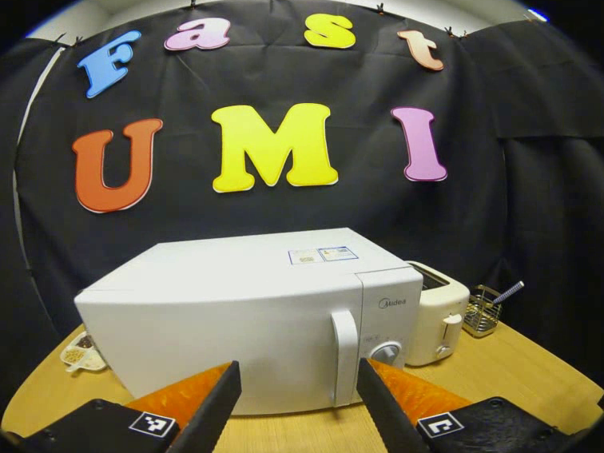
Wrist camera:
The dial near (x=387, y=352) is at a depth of 26 centimetres.
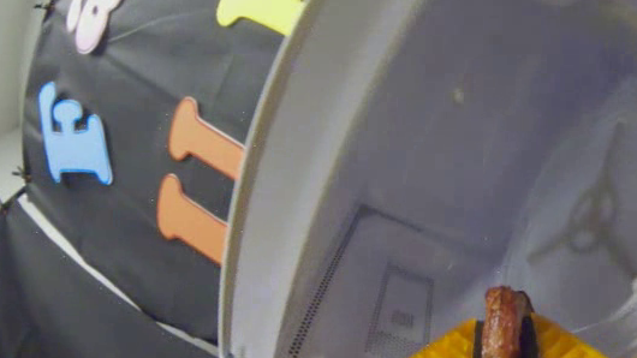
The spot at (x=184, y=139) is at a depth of 72 centimetres.
